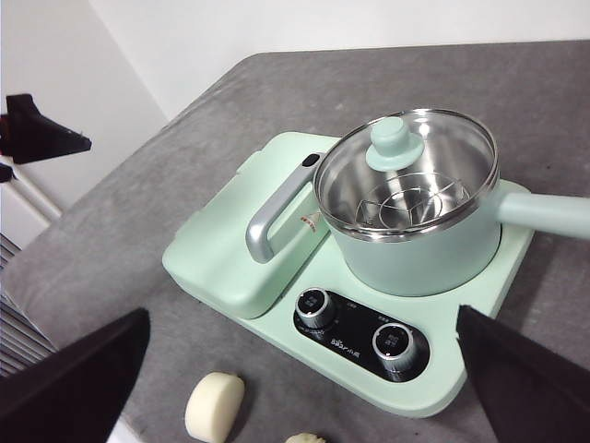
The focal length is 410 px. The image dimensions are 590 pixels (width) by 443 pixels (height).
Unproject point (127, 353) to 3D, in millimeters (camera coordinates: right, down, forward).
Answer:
(-46, 35, 109)

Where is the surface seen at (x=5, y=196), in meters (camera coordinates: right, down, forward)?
(-0.954, -0.078, 1.343)

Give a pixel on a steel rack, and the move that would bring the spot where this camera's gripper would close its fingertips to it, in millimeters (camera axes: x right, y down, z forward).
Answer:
(406,206), offset (92, -42, 250)

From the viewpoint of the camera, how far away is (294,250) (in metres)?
0.430

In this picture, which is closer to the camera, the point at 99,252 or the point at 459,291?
the point at 459,291

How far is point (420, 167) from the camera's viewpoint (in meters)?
0.381

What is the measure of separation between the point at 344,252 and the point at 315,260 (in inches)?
2.37

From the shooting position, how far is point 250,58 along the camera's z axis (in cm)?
108.8

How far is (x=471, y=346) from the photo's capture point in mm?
111

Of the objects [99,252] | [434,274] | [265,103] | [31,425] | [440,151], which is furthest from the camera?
[265,103]

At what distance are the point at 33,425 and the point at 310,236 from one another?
0.371 meters

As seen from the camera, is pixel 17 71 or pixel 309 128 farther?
pixel 17 71

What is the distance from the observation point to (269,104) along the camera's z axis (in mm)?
864

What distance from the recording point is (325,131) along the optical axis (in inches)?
28.16

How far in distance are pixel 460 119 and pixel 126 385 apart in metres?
0.349

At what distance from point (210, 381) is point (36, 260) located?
541mm

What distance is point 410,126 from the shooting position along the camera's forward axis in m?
0.401

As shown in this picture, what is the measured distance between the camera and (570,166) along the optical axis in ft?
1.560
